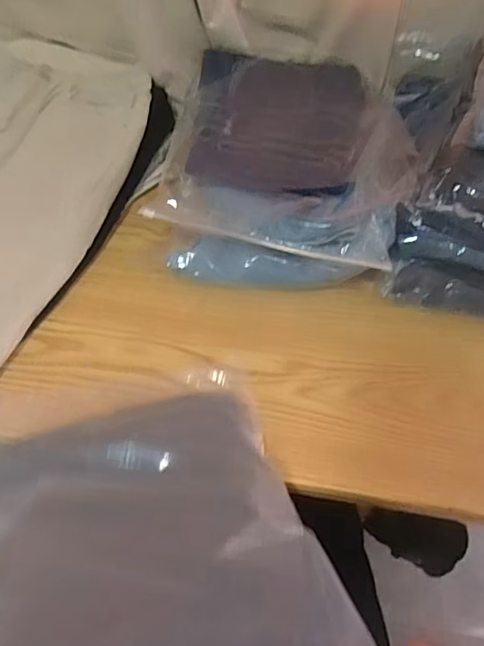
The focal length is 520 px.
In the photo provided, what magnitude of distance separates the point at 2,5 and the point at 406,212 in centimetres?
70.2

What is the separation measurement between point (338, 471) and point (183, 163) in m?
0.37

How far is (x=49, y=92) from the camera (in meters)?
0.74

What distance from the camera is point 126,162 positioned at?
2.266 feet

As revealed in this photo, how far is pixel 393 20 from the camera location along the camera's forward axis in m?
0.69

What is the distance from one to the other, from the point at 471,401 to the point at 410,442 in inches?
3.35

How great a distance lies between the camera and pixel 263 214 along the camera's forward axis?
0.56 metres

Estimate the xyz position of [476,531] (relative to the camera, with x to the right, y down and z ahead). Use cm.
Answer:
(50.7, 45.1, 112.1)

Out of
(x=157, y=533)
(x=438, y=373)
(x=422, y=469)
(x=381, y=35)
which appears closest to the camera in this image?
(x=157, y=533)

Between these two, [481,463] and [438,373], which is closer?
[481,463]

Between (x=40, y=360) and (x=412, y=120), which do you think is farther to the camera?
(x=412, y=120)

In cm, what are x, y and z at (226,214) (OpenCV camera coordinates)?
(-1.6, -11.9, 56.7)

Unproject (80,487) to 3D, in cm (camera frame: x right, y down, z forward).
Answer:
(-11.3, 11.5, 36.3)

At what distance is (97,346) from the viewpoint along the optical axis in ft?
1.76

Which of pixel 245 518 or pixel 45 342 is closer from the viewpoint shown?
pixel 245 518

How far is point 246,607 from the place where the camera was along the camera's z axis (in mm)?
300

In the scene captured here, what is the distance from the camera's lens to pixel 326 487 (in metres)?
0.47

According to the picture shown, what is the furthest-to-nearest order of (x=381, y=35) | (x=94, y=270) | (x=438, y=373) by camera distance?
(x=381, y=35) → (x=94, y=270) → (x=438, y=373)

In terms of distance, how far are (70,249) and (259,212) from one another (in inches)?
8.79

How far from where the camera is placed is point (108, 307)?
1.882 ft

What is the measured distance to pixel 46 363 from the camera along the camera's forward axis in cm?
51.2

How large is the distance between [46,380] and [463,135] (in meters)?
0.48

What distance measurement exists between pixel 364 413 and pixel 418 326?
0.13 metres
